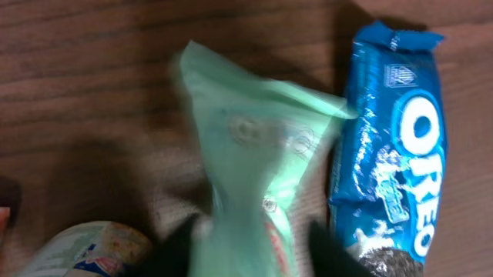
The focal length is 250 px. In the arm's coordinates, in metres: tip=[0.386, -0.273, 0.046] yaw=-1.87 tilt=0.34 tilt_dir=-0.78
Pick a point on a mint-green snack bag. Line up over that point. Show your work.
Mint-green snack bag: pixel (255, 146)
Spot straight below the gripper: (235, 194)
Gap right in the picture ≈ 0.010 m
Gap up in the picture ≈ 0.024 m
Picture right, in the arm's axes = (cos(yaw), sin(yaw)) = (cos(-1.87), sin(-1.87)) = (-0.295, -0.956)
Picture up, in the arm's axes = (-sin(yaw), cos(yaw)) = (0.956, -0.295)
Move = gap right × picture right + gap up × picture up = 0.010 × (-0.295, -0.956) + 0.024 × (0.956, -0.295) = (0.020, -0.017) m
Target = tip + move = (0.386, -0.273) + (0.020, -0.017) = (0.406, -0.290) m
Distance to move = √(0.020² + (-0.017)²) = 0.026 m
Lined up before the move (within 0.02 m)? 0.026 ≥ 0.02, so no
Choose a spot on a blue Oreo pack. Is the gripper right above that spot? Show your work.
Blue Oreo pack: pixel (400, 154)
Spot straight below the gripper: (235, 194)
Gap right in the picture ≈ 0.083 m
Gap up in the picture ≈ 0.022 m
Picture right, in the arm's axes = (cos(yaw), sin(yaw)) = (cos(-1.87), sin(-1.87)) = (-0.295, -0.956)
Picture up, in the arm's axes = (-sin(yaw), cos(yaw)) = (0.956, -0.295)
Move = gap right × picture right + gap up × picture up = 0.083 × (-0.295, -0.956) + 0.022 × (0.956, -0.295) = (-0.003, -0.086) m
Target = tip + move = (0.386, -0.273) + (-0.003, -0.086) = (0.383, -0.359) m
Distance to move = √((-0.003)² + (-0.086)²) = 0.086 m
Lined up (within 0.02 m)? 0.086 ≥ 0.02, so no
